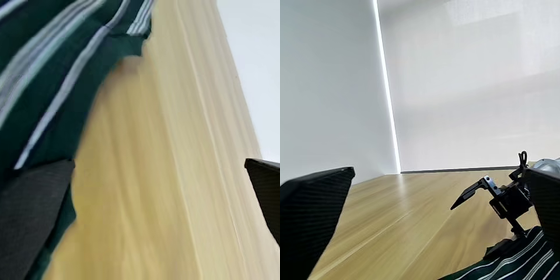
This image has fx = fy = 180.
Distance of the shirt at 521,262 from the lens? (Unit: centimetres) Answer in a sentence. In this image, the depth of the shirt at 521,262 is roughly 22.4 cm.
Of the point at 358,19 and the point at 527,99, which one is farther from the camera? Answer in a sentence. Of the point at 527,99 and the point at 358,19, the camera is farther from the point at 358,19.
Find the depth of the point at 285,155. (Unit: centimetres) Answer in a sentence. Measured from the camera, the point at 285,155 is 61.8 cm away.
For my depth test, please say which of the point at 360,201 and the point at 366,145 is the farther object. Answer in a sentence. Ranking the point at 360,201 and the point at 366,145 by depth, the farther comes out as the point at 366,145.
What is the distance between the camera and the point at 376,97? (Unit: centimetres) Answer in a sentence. The z-distance from the camera to the point at 376,97 is 94.1 cm.
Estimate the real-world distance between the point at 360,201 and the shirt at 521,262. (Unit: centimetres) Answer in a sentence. The segment joining the point at 360,201 and the shirt at 521,262 has a length of 51.1 cm.
